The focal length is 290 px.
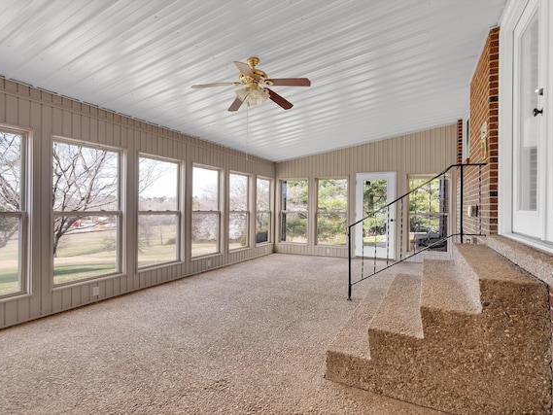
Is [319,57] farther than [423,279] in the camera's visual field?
Yes

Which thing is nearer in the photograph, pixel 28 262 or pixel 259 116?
pixel 28 262

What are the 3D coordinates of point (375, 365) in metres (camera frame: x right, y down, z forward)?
(0.71, 1.13, 2.02)

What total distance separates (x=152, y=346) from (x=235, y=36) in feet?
9.66

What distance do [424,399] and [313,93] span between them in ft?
11.7

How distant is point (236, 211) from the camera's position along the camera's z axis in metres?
6.80

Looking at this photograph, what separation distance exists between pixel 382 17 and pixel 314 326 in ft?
10.2

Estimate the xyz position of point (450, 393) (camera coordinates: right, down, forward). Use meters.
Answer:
(1.13, 1.20, 1.82)

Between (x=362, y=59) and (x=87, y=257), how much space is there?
4.36 m

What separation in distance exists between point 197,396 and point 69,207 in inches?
122

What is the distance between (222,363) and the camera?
2.43 metres

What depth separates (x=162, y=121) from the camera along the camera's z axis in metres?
4.61

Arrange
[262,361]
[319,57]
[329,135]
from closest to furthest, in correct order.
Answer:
[262,361]
[319,57]
[329,135]

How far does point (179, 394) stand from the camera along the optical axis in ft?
6.71

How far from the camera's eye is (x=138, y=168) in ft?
14.9

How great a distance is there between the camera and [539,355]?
161 cm

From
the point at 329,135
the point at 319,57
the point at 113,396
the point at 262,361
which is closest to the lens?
the point at 113,396

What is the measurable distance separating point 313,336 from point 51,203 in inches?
136

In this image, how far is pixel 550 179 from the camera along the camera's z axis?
5.38ft

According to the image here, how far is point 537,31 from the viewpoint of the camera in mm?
1987

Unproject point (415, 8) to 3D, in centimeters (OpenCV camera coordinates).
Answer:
(121, -173, 244)

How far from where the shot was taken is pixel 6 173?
3.26 metres

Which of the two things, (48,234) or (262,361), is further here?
(48,234)
